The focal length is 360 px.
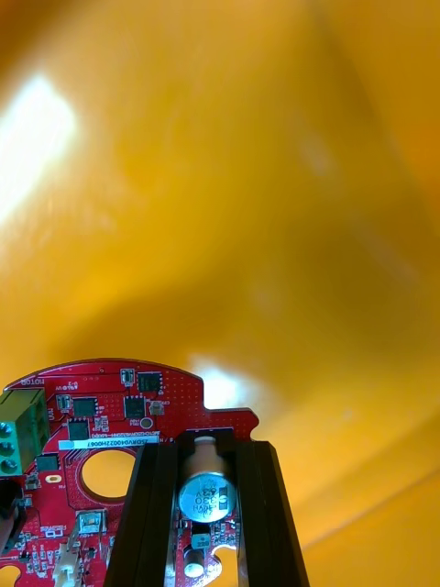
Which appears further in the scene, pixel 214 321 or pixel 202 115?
pixel 214 321

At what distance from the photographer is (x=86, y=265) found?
121 millimetres

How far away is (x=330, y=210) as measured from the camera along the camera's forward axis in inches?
4.78

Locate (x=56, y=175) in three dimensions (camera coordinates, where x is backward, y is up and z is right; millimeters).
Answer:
(-108, 33, -47)

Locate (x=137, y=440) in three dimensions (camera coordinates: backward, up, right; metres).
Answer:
(-0.111, -0.048, -0.023)

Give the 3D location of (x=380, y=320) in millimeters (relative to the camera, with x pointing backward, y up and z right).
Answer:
(-143, -14, 68)

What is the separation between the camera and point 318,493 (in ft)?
0.619

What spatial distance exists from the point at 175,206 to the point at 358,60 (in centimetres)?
6.8

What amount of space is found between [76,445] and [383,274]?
12.1cm

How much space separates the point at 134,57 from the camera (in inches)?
3.81

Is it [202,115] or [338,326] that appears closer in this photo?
[202,115]

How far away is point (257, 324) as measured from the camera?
0.453 ft

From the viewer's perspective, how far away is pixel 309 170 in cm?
11.5

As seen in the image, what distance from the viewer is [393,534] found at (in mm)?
192

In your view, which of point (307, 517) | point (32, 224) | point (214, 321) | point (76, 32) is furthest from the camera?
point (307, 517)

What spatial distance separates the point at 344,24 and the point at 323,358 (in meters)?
0.114

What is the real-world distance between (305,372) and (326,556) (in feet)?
0.428

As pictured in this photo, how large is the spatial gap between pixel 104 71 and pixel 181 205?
1.67 inches

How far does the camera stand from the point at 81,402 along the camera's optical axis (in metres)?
0.106

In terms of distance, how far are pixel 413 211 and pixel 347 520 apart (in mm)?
177

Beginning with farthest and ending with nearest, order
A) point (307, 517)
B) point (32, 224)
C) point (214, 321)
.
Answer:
point (307, 517) → point (214, 321) → point (32, 224)

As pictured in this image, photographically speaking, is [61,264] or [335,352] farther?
[335,352]

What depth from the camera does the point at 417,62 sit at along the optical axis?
10.5 centimetres
